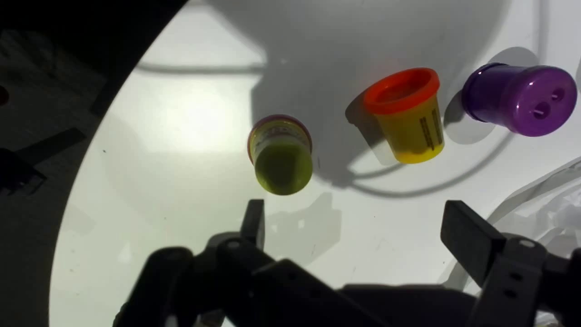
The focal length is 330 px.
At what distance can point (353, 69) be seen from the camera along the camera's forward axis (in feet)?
0.83

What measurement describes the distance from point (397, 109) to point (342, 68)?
0.188 ft

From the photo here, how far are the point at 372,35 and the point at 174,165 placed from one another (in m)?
0.18

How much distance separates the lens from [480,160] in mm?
291

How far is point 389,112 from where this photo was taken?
0.740ft

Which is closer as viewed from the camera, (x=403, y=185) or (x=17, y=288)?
(x=403, y=185)

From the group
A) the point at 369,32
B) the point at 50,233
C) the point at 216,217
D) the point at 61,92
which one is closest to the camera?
the point at 369,32

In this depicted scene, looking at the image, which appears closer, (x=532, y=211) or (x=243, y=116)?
(x=243, y=116)

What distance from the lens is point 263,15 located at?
9.24 inches

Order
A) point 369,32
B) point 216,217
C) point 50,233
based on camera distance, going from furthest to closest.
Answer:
1. point 50,233
2. point 216,217
3. point 369,32

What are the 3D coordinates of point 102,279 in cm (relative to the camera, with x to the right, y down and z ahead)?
(-16.8, 10.1, 29.5)

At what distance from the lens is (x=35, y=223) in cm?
105.6

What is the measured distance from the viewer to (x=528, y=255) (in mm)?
109

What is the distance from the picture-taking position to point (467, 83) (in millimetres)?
263

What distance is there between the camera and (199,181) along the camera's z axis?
0.897 feet

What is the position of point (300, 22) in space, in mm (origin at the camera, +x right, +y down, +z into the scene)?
(6, -102, 239)

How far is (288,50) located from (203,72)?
6.5cm

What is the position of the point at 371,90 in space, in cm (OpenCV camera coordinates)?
(6.1, -5.8, 25.4)

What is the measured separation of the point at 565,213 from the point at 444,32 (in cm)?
18.3

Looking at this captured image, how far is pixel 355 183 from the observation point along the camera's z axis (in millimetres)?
287

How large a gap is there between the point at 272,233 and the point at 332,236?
0.180 ft

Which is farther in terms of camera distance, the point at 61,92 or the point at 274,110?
the point at 61,92

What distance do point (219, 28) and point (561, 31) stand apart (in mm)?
260
